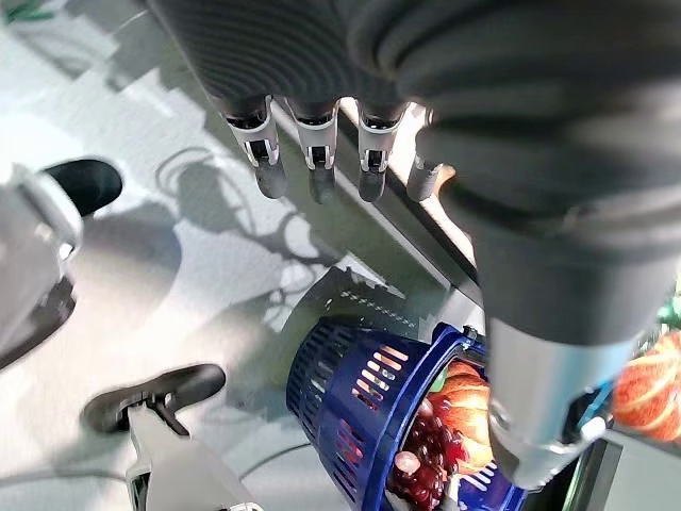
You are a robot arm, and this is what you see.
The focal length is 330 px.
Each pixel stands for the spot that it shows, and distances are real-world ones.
Measured point to point, the spot at (46,306) and the spot at (227,68) are 19.8 cm apart.
Measured point to point, the spot at (626,294) and the spot at (358,272) are 73.2 cm apart.
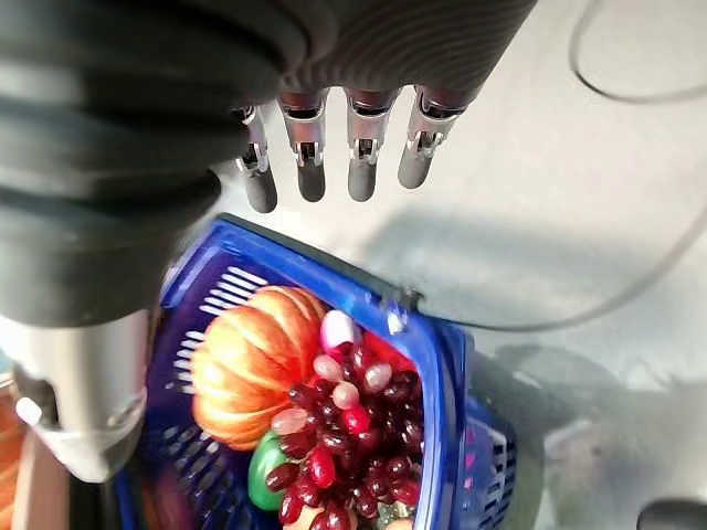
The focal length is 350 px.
Measured point to point, the spot at (147,426) and the spot at (540,158) are 81.5 cm apart.
Measured point to point, the spot at (182,387) and the spot at (378,64) are 54.2 cm apart.
